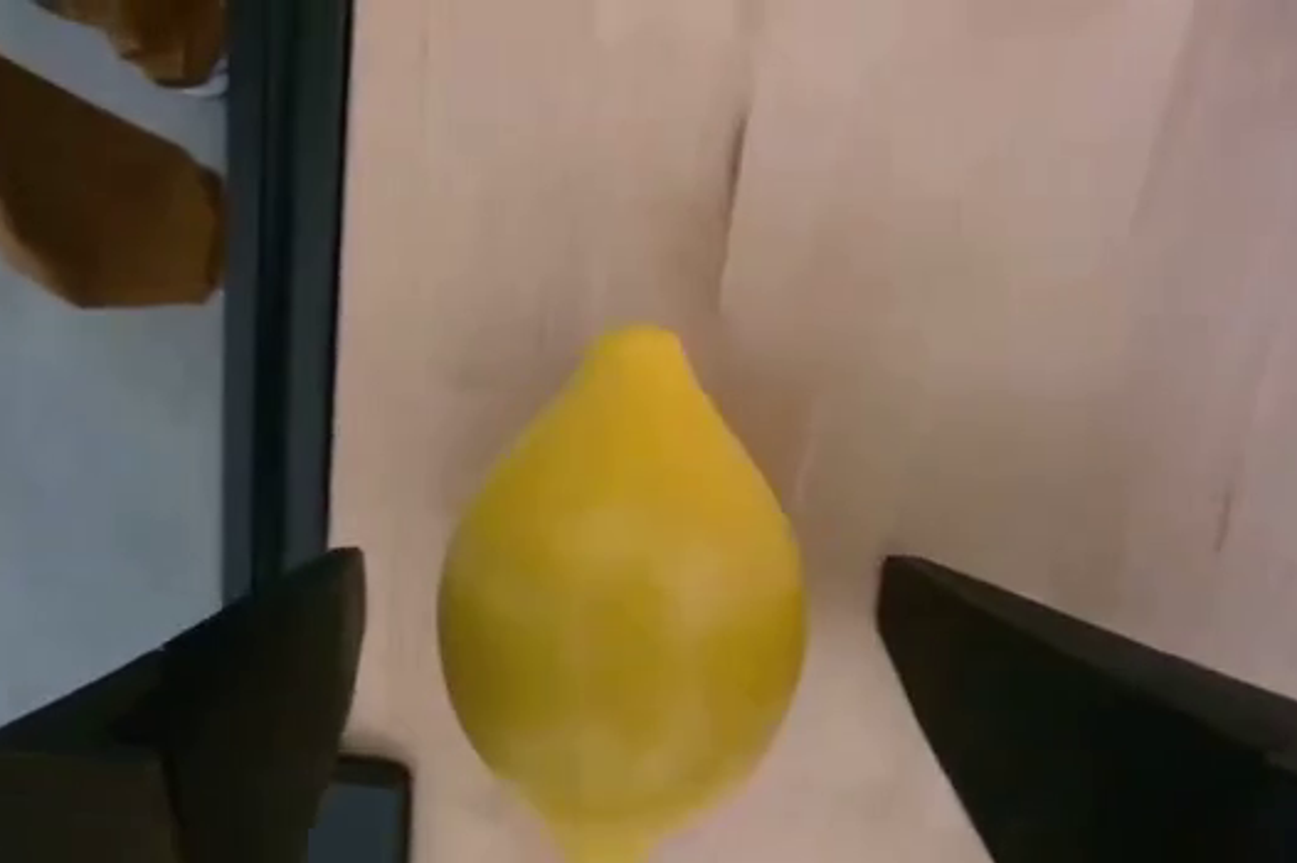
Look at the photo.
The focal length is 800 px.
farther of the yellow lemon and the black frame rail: black frame rail
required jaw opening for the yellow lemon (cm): 4.5
